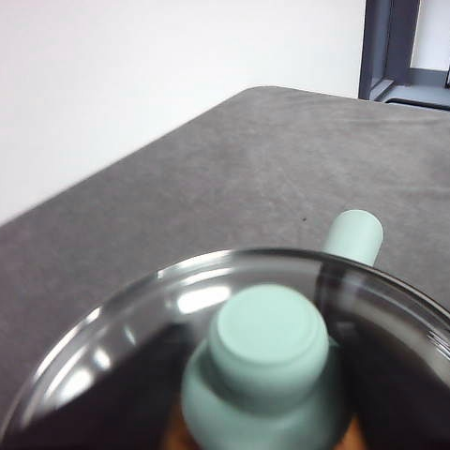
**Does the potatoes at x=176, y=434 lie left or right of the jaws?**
left

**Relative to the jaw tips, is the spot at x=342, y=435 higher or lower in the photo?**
lower

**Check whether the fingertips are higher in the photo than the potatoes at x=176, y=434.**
yes

